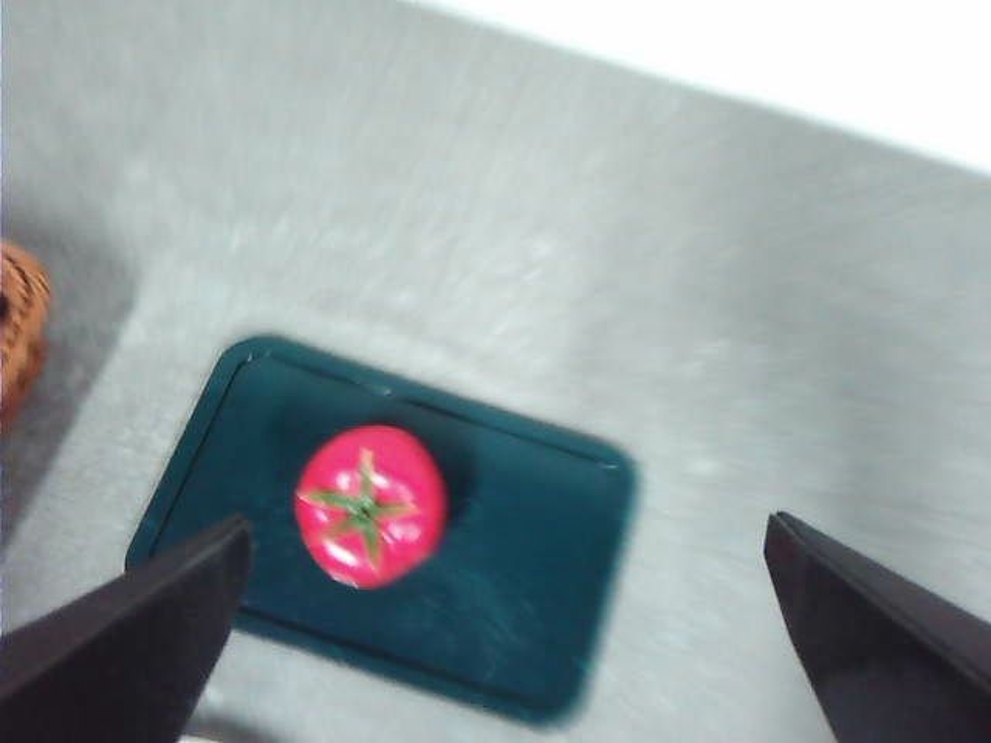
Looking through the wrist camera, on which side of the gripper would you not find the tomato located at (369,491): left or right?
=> Right
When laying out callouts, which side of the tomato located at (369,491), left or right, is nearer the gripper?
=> Right
